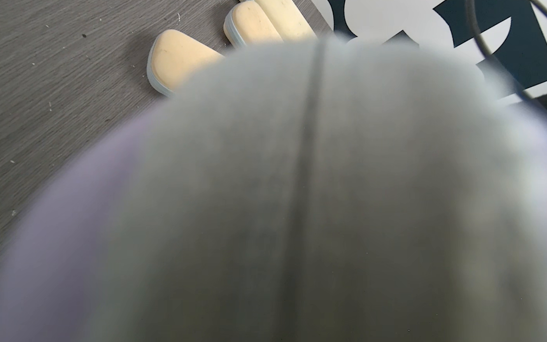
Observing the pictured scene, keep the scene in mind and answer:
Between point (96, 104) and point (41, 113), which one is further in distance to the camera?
point (96, 104)

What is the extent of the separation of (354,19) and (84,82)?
0.614 metres

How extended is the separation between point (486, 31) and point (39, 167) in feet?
2.569

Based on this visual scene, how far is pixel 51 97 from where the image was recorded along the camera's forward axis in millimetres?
250

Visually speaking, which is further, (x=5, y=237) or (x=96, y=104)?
(x=96, y=104)

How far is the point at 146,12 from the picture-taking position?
334 mm

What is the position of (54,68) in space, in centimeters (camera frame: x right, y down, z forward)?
(-22.1, -9.7, 25.7)

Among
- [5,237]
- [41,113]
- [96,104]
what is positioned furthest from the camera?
[96,104]

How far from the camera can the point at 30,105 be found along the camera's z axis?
238 millimetres

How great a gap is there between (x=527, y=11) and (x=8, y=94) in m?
0.810

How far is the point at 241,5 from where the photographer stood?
1.261 feet

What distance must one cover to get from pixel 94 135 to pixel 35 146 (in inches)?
1.90

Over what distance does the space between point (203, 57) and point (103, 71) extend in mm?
111

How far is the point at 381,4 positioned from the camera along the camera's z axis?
24.11 inches

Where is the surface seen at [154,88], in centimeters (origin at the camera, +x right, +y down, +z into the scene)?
(-13.9, -9.0, 30.2)

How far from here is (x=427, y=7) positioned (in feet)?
1.904

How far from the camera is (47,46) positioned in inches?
10.14

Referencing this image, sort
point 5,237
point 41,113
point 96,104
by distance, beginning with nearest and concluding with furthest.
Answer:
point 5,237 → point 41,113 → point 96,104

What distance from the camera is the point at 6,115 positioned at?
0.740 ft

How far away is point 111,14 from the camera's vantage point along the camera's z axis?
0.305 meters

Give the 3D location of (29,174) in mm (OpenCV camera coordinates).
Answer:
(-218, 3, 226)

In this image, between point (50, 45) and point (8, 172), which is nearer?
point (8, 172)

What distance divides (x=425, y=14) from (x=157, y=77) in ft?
1.954
